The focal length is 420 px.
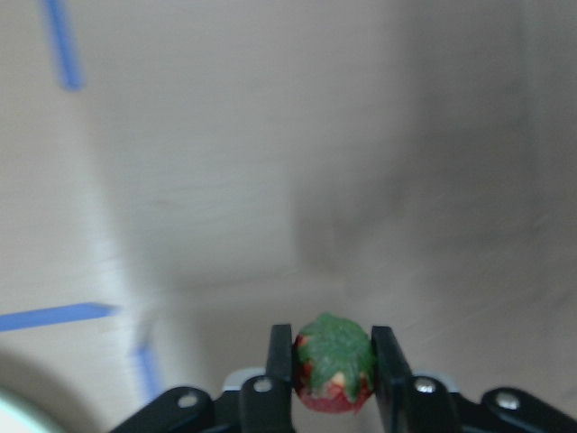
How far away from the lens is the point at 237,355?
0.24m

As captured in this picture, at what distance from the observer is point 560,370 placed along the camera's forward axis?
0.24m

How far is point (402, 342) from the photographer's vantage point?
0.24 metres

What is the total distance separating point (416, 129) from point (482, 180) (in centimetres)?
4.6

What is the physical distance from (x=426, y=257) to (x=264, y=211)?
9.3 centimetres

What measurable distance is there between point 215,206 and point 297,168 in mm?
49

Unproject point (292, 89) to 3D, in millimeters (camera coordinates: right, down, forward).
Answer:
(1, -67, 219)

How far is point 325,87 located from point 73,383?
0.721 feet

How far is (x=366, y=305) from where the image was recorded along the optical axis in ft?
0.77

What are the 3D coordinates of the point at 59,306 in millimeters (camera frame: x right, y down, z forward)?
(-130, 50, 234)

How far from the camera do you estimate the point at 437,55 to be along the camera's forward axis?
21.8 cm

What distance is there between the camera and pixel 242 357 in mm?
239

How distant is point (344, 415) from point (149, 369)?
0.12 metres

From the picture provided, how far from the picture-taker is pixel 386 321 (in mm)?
236

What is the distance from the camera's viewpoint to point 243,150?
22.3 cm

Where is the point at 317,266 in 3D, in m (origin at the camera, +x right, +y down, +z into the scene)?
(0.015, 0.027, 0.232)

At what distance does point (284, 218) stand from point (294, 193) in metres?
0.01

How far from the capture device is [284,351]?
0.14 metres
